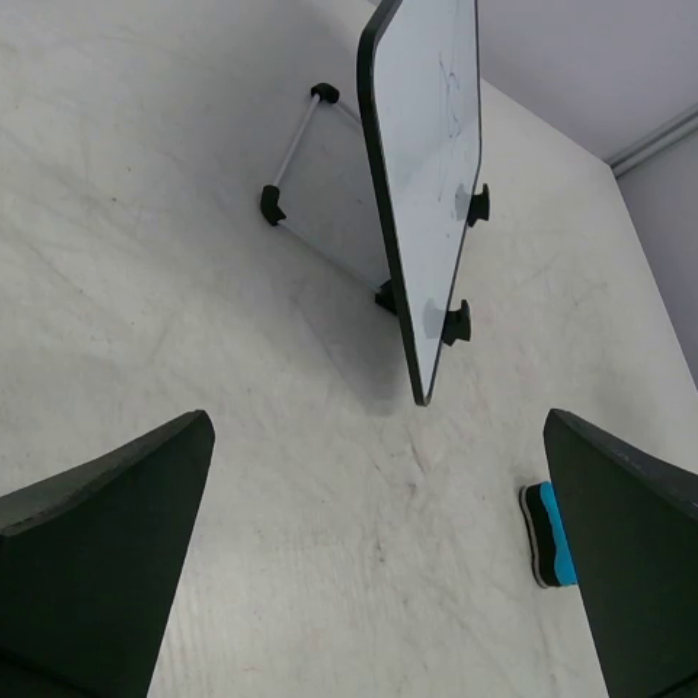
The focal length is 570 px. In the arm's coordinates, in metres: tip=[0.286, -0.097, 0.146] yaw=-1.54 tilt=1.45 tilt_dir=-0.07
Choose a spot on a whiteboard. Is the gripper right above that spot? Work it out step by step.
Whiteboard: at (416, 57)
Going straight down, the gripper lands at: (168, 524)
Offset right in the image ≈ 0.026 m
Offset up in the image ≈ 0.193 m
Image right, in the arm's axes = (cos(yaw), sin(yaw)) = (cos(-1.54), sin(-1.54)) = (0.031, -1.000)
Image up, in the arm's axes = (-sin(yaw), cos(yaw)) = (1.000, 0.031)
Move = offset right · image right + offset up · image up = 0.026 · (0.031, -1.000) + 0.193 · (1.000, 0.031) = (0.194, -0.020) m
Goal = tip + move = (0.286, -0.097) + (0.194, -0.020) = (0.480, -0.117) m
Length of the move = √(0.194² + (-0.020)²) = 0.195 m
Lined up (within 0.02 m)? 0.195 ≥ 0.02, so no
